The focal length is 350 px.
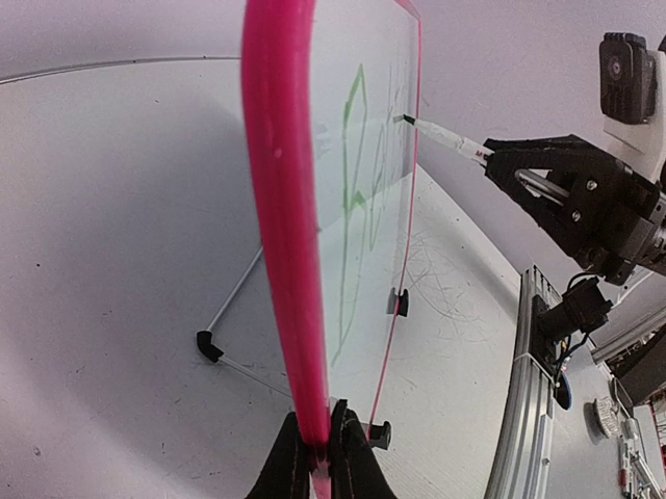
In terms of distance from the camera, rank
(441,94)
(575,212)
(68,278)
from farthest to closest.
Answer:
1. (441,94)
2. (68,278)
3. (575,212)

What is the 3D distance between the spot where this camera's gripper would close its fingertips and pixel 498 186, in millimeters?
163

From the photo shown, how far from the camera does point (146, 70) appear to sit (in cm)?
42.4

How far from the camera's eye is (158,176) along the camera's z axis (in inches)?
12.92

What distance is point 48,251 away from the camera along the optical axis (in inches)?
8.61

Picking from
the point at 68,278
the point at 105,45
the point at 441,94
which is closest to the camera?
the point at 68,278

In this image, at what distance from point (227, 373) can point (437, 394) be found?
231 millimetres

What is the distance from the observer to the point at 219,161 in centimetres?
39.1

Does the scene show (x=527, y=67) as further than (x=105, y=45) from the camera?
Yes

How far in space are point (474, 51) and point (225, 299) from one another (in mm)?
665

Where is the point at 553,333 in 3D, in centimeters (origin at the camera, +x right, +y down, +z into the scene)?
(41.3, 16.3, 53.4)

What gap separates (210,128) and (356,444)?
427mm

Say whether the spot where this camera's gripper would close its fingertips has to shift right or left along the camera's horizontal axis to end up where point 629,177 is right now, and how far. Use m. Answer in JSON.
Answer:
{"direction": "right", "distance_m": 0.181}

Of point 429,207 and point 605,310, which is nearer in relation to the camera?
point 605,310

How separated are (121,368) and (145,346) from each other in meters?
0.03

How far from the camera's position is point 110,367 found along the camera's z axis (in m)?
0.20

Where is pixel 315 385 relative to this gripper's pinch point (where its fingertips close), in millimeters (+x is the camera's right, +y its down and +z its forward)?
(-2, -25, -30)

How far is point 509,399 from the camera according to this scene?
0.41 metres

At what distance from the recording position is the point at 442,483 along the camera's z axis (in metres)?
0.28

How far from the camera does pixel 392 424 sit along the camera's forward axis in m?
0.30

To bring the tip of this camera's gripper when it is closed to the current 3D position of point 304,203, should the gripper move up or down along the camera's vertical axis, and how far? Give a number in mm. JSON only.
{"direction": "up", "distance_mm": 57}

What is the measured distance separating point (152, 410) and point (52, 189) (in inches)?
8.15

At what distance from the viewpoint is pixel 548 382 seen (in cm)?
47.6

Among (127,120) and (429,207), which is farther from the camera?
(429,207)

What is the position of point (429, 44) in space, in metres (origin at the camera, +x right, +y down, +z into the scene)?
(0.222, -0.420, 0.646)

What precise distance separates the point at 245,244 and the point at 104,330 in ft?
0.52

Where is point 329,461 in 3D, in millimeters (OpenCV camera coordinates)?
(1, 53, 76)
